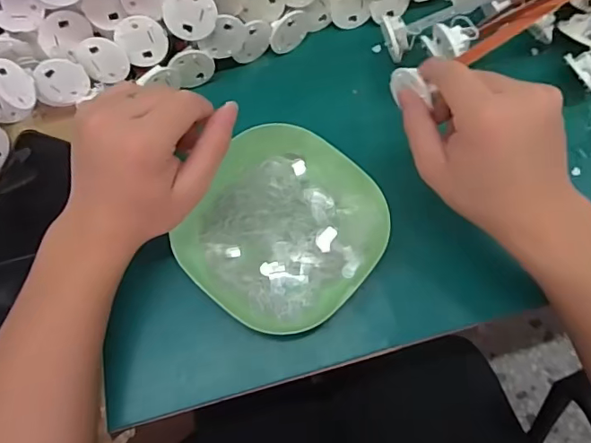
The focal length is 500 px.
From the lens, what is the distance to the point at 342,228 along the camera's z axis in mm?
385

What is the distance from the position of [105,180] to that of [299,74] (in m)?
0.21

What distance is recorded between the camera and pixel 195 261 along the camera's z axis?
376mm

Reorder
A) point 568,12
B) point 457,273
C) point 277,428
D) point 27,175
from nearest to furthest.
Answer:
point 457,273
point 568,12
point 27,175
point 277,428

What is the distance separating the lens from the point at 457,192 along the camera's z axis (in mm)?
321

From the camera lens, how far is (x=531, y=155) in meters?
0.30

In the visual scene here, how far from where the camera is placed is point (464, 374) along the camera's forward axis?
703 millimetres

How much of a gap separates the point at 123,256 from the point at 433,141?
8.35 inches

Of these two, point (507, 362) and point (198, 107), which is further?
point (507, 362)

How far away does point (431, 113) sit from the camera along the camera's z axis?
1.110ft

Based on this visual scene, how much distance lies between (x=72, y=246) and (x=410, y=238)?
0.23 meters

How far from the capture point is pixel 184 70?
40.3 cm

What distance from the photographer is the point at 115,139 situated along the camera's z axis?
10.81 inches

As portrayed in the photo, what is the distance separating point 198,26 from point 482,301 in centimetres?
29.2

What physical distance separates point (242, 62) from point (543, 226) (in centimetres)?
26.8

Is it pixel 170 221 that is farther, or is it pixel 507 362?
pixel 507 362

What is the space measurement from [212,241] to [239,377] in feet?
0.34

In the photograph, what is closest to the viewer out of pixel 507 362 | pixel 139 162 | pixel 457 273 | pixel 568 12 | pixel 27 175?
pixel 139 162

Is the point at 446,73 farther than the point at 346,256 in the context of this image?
No

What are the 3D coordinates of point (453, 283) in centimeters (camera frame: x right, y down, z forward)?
(11.6, 4.6, 37.2)

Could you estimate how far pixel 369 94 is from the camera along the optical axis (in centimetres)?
42.8

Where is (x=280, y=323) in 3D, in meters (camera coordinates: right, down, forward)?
(-0.011, 0.073, 0.357)

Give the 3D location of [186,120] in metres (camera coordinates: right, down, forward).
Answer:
(-0.064, -0.060, 0.297)
